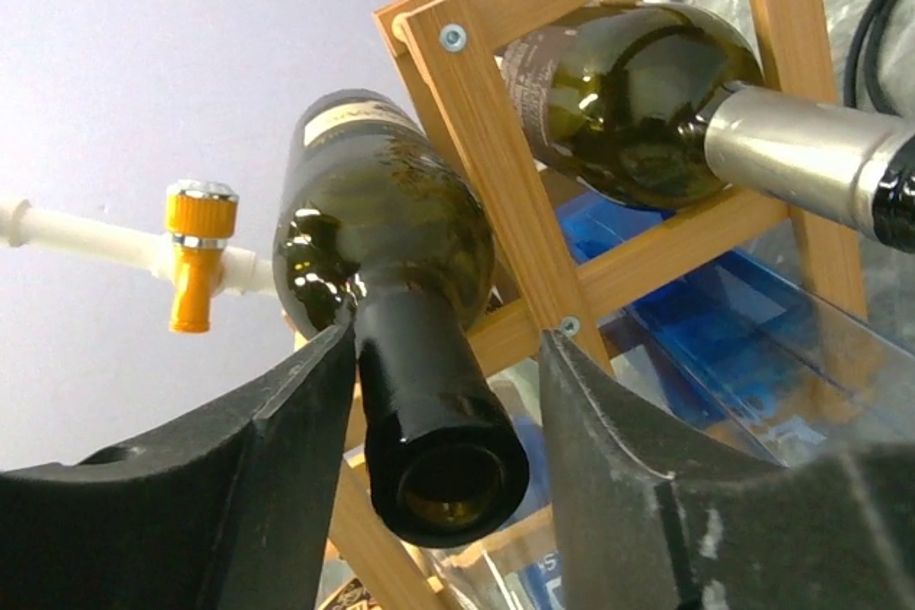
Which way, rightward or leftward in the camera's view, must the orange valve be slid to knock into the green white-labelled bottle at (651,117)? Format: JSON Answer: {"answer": "rightward"}
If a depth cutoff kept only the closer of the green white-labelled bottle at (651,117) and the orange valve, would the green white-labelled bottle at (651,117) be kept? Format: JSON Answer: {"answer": "yes"}
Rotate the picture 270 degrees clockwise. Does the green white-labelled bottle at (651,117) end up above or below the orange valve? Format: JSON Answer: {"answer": "above"}
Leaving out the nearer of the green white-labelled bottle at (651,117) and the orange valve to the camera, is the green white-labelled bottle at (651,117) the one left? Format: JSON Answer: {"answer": "no"}
